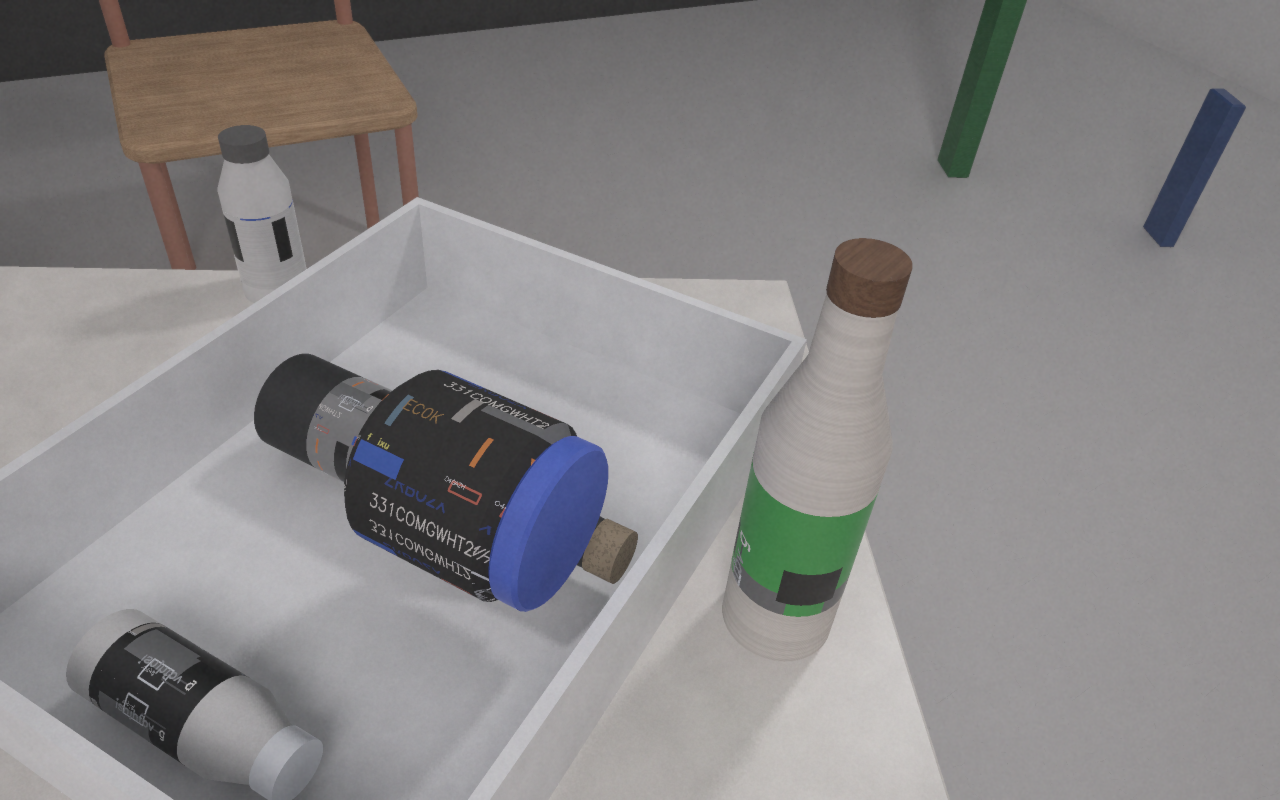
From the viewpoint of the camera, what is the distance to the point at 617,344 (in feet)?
2.140

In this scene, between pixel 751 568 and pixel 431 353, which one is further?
pixel 431 353

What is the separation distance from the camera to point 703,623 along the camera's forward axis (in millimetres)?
509

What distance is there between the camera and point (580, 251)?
2.065 metres

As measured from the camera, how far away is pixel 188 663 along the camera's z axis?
0.421 metres

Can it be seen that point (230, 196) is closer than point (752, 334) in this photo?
No

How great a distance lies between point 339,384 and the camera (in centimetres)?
53.9

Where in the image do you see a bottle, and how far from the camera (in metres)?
(258, 212), 0.641 metres

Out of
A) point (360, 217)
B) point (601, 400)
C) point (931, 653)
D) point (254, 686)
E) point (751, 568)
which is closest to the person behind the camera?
point (254, 686)

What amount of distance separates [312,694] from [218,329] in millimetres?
223

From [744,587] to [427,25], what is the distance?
9.210 feet

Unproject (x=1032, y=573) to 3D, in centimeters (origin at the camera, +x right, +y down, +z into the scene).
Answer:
(61.3, 27.1, 147.0)

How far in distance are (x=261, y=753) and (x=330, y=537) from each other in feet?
0.499

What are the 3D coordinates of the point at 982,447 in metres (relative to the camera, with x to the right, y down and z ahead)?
(0.611, 0.085, 1.678)

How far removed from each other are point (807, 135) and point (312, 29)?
1355 millimetres

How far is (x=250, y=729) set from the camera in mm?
404

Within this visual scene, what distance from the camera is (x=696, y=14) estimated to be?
320.4cm

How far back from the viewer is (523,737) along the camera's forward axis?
373mm
